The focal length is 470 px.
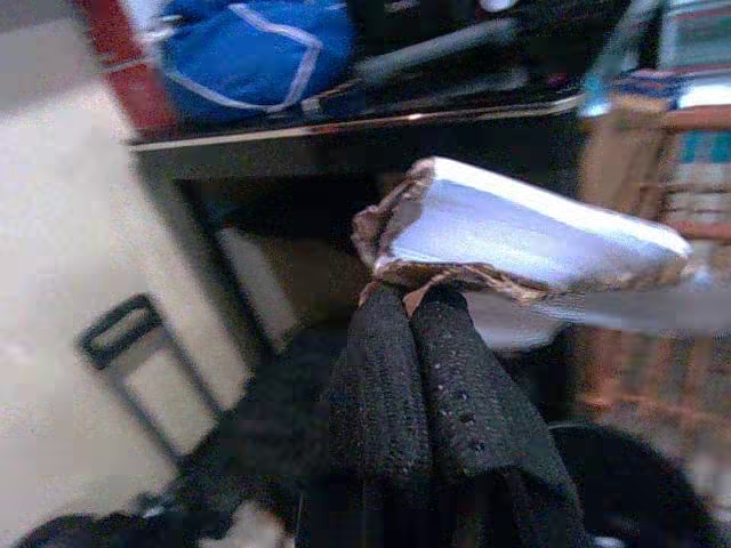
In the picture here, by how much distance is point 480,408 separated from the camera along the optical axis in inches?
2.42

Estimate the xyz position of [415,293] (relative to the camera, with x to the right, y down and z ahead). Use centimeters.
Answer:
(0.9, 0.4, 8.9)

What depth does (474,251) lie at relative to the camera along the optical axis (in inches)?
3.84

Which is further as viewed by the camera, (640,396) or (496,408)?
(640,396)

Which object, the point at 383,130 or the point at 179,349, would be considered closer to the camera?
the point at 383,130

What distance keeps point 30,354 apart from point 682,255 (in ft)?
2.914

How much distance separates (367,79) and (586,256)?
492mm

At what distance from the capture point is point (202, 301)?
96.4cm

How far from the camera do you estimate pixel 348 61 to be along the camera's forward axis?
691 millimetres

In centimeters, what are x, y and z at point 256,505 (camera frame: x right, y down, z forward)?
(-21.7, 44.8, 87.8)

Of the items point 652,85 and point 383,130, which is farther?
point 652,85

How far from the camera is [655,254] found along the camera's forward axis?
0.328ft

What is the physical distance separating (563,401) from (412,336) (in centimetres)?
61.7

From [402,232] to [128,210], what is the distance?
869 millimetres

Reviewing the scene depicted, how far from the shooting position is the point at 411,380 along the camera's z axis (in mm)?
65

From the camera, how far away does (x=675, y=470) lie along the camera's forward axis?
526 mm

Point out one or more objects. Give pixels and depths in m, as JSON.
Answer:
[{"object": "flattened silver wrapper", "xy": [538, 234], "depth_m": 0.096}]

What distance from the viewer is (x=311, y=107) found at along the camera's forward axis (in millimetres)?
581
